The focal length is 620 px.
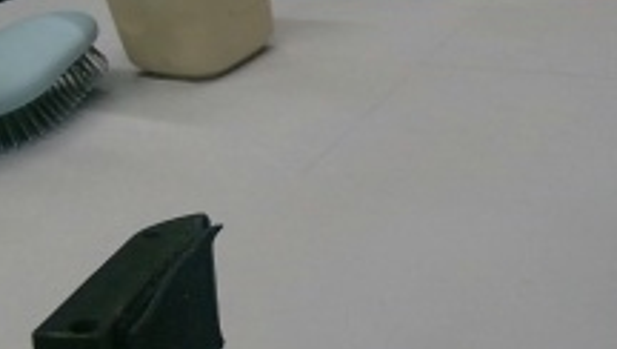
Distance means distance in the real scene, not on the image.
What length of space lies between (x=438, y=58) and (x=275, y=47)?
0.396 ft

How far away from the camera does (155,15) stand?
1.257 feet

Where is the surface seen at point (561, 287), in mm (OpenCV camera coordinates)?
(80, 35, 186)

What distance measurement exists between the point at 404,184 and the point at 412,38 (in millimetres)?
185

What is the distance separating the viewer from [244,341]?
19.1 cm

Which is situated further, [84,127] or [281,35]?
[281,35]

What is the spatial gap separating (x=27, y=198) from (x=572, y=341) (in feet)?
0.809

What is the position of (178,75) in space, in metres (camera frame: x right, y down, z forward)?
(-0.080, -0.061, 0.409)

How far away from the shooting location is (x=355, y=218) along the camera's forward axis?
0.788 feet

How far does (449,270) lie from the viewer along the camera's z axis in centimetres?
20.3

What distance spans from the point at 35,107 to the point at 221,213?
17.1cm

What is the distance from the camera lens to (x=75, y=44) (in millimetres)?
381

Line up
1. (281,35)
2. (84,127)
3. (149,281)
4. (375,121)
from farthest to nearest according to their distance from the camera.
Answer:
(281,35) > (84,127) > (375,121) > (149,281)

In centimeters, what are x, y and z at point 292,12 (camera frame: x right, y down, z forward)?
(-1.1, -12.7, 51.1)

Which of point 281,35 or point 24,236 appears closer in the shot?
point 24,236

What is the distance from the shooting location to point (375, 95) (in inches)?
13.39

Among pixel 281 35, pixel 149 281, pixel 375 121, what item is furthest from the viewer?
pixel 281 35

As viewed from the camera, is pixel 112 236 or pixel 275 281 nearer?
pixel 275 281

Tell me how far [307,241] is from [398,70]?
17.0 cm

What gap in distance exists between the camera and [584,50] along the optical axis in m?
0.354

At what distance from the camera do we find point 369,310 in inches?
7.60

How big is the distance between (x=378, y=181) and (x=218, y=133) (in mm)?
104

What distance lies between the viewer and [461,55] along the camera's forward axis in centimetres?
37.3
